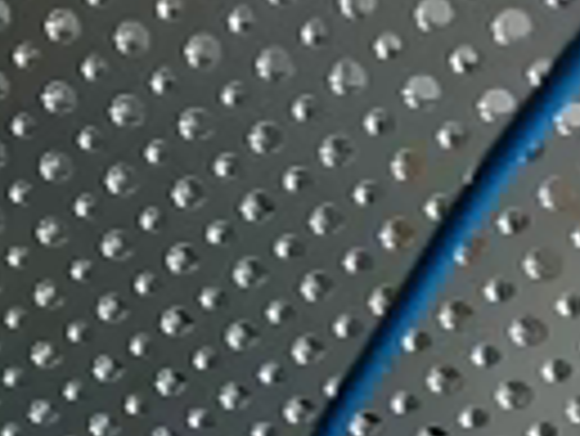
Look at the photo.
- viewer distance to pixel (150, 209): 39 cm
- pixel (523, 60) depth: 35 cm
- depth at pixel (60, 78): 38 cm
